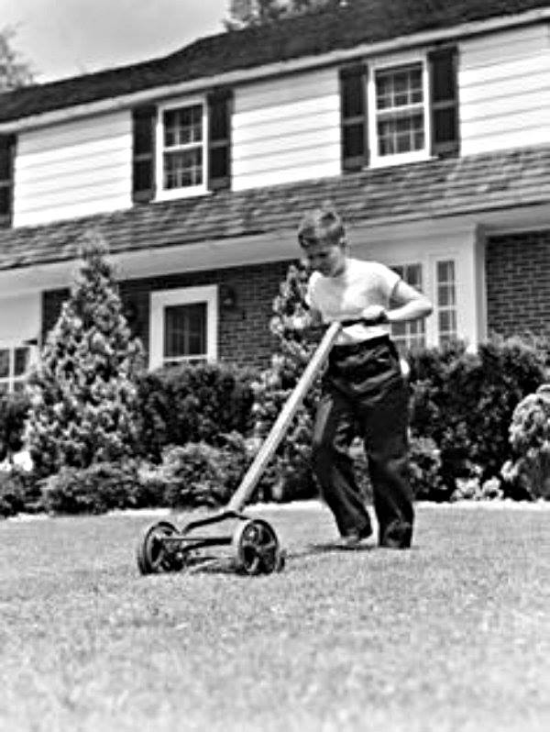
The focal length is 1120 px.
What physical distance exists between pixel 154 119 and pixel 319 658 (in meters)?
14.8

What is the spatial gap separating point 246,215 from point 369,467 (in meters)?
9.65

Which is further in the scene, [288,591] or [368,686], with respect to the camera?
[288,591]

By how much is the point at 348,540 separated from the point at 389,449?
0.57 metres

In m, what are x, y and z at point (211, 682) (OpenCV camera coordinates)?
(-0.17, 0.85, 3.00)

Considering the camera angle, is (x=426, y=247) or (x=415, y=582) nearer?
(x=415, y=582)

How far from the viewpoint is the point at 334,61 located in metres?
15.8

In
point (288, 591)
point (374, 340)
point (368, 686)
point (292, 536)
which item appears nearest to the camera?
point (368, 686)

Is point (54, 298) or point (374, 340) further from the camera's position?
point (54, 298)

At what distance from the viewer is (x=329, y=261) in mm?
6004

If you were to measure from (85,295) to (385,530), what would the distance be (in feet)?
27.3

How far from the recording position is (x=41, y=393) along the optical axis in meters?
13.5

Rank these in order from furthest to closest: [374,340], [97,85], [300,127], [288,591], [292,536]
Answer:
[97,85] → [300,127] → [292,536] → [374,340] → [288,591]

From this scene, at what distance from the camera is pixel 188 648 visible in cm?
351

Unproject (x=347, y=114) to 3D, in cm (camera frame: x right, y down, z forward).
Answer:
(101, -349, 1550)

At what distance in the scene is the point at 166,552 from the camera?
536 centimetres

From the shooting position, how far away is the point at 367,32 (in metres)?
15.9

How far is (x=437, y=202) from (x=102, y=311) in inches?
169

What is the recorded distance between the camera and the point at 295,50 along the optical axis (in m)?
16.4

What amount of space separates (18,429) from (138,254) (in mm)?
2919

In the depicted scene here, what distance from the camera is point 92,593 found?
193 inches

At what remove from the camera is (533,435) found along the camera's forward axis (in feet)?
35.5

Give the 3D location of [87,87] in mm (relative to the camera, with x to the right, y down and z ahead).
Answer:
(-3240, -4808, 19328)
